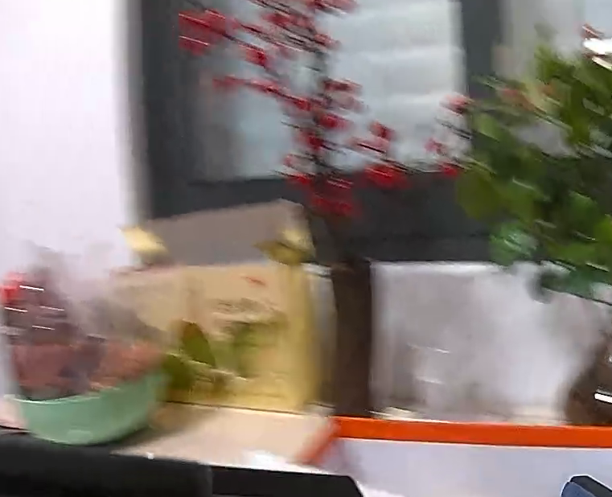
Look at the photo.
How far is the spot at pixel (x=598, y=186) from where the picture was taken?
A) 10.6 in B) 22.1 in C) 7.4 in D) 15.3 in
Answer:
D) 15.3 in
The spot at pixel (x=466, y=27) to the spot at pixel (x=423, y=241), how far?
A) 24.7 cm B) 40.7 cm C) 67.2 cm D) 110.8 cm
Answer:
A) 24.7 cm
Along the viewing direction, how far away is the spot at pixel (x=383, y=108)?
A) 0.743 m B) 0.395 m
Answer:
A) 0.743 m
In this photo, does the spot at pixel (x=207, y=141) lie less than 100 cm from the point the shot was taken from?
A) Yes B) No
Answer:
A) Yes
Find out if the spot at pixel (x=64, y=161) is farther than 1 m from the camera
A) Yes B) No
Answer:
B) No
